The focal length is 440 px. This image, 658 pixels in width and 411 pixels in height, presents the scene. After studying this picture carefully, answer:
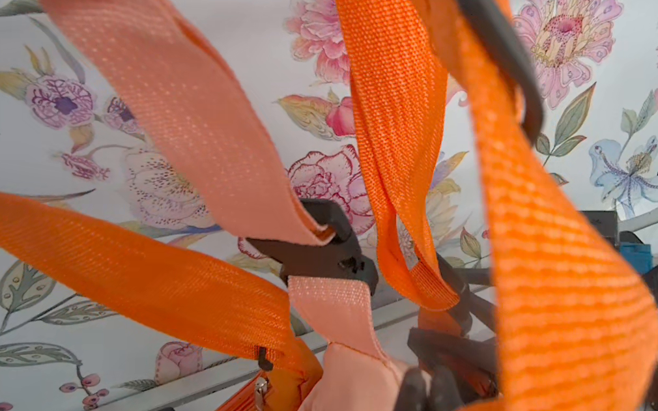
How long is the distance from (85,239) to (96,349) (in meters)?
0.384

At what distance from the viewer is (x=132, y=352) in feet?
1.677

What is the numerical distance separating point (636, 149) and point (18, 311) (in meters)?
0.702

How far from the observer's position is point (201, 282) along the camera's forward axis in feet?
0.642

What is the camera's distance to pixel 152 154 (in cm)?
38.1

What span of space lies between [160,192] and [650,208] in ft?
2.190

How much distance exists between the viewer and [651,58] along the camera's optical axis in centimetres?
44.0

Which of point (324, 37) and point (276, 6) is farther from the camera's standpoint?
point (324, 37)

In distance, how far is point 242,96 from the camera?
10.9cm

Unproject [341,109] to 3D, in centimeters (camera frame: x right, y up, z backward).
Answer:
(1.3, 8.0, -39.0)

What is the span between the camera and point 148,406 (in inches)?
20.81

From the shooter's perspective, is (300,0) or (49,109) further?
(49,109)

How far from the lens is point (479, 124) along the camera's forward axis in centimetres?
6.1

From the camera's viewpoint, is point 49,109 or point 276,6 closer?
point 276,6

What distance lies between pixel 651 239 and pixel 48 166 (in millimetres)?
682

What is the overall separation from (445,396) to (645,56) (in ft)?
1.751

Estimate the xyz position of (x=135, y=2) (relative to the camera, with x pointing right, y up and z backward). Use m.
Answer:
(-0.035, 0.036, -0.089)

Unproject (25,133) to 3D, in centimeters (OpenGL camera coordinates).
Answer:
(-20.0, 5.0, -35.2)

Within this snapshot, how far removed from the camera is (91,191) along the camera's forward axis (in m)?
0.392

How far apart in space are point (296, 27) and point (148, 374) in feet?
1.252

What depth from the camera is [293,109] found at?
1.244 ft
